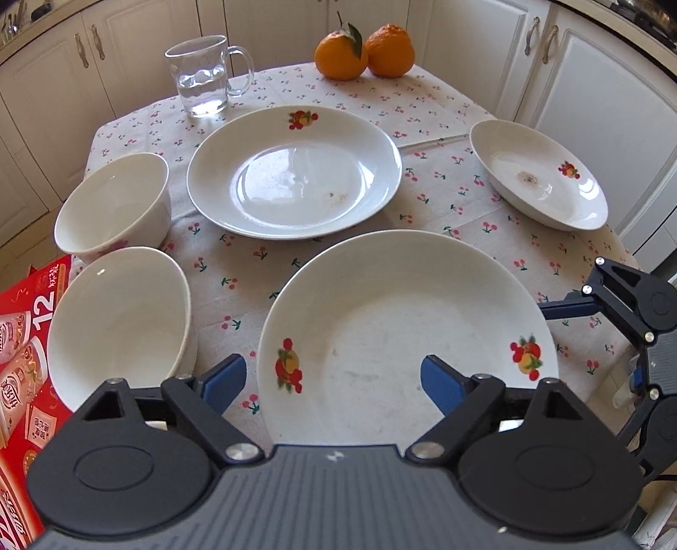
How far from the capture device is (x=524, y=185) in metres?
0.288

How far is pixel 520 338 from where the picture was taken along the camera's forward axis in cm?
18.2

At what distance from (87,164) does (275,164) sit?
27.7 centimetres

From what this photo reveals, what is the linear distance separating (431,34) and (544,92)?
21.53 inches

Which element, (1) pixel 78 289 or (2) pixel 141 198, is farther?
(2) pixel 141 198

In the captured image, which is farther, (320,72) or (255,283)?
(320,72)

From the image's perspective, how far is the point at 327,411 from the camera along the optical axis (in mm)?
172

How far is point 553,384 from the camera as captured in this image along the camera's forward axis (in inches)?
3.18

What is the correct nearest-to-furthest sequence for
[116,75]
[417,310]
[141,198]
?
[417,310] < [141,198] < [116,75]

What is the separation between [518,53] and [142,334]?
3.717 feet

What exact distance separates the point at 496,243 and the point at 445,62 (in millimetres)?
1128

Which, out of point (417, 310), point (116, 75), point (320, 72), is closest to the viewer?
point (417, 310)

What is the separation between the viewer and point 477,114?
37.5 cm

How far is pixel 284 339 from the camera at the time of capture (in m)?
0.175

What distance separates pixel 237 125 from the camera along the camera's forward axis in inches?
10.71

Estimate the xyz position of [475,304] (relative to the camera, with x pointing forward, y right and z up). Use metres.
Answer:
(0.203, 0.097, -0.014)

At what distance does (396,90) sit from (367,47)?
9.0cm

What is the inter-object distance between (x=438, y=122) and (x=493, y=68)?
788 mm

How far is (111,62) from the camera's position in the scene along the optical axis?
2.046 feet

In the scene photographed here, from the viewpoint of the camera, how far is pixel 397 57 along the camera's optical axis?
38.1cm

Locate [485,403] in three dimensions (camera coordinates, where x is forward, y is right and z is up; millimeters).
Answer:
(78, 43, -34)

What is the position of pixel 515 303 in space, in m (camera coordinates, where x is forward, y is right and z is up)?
(0.187, 0.121, -0.013)

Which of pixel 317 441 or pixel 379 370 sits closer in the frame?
pixel 317 441
